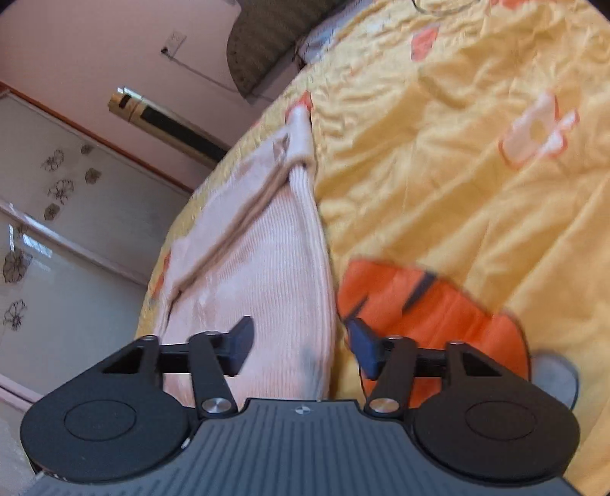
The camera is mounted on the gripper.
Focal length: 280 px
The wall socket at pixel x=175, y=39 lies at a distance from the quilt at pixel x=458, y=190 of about 1602 mm.
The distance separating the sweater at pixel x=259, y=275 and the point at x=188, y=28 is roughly 1490 mm.
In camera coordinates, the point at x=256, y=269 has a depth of 315 mm.
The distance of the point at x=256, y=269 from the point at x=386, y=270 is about 170 mm.
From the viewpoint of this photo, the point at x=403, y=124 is 238 mm away.
